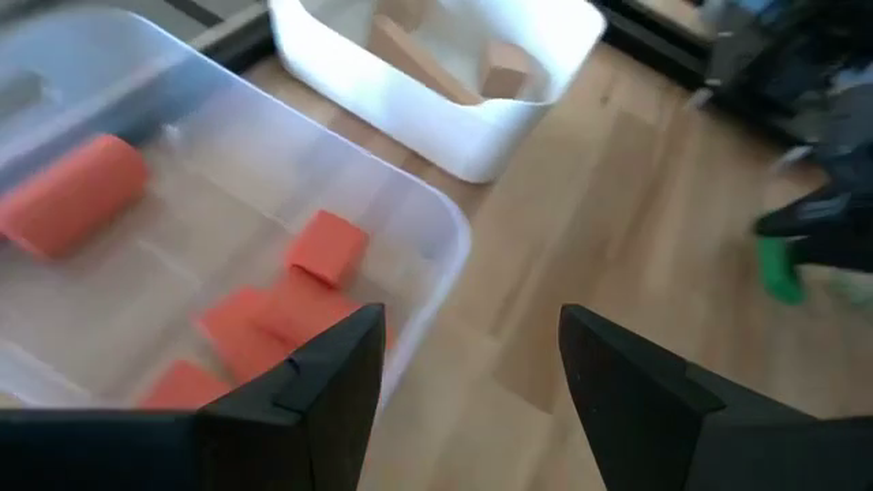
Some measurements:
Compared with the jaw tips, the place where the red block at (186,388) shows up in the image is lower.
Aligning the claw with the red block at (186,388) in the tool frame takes 0.11 m left and 0.05 m down.
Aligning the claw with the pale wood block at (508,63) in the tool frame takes 0.04 m right and 0.07 m up.
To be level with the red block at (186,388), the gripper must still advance 0.04 m.
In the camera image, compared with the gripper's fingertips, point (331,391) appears lower.
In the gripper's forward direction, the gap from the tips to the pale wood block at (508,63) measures 0.26 m.
